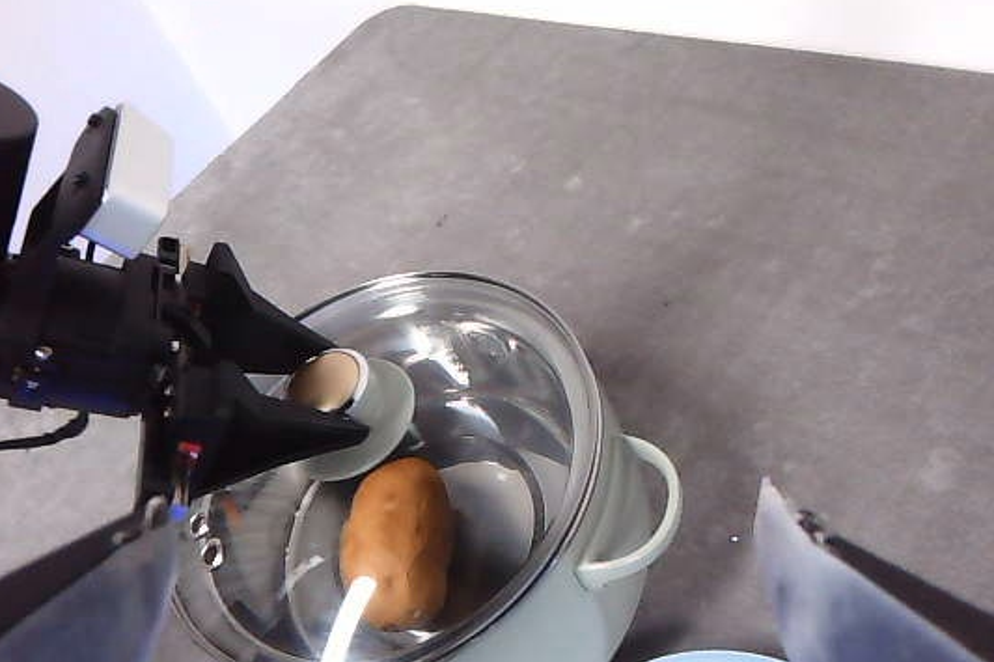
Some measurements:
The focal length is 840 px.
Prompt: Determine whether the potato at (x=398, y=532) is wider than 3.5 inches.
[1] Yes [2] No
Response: 2

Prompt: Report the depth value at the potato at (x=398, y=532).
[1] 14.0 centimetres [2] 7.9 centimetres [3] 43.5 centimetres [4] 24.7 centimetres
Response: 3

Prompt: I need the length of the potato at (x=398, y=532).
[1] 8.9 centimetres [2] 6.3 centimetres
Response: 1

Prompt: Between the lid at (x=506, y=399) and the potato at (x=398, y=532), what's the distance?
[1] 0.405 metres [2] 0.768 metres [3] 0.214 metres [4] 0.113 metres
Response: 4

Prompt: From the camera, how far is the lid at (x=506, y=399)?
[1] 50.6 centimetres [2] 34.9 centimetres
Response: 1

